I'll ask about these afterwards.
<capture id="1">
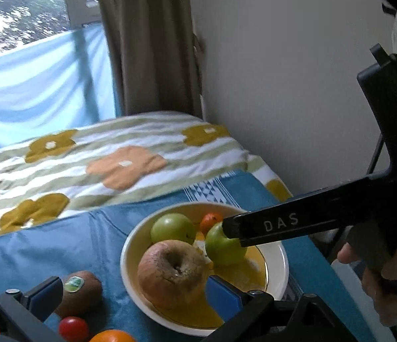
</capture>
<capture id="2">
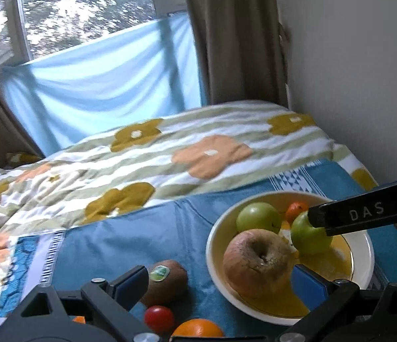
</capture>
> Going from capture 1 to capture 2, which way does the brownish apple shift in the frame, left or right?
right
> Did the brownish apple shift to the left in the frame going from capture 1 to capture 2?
no
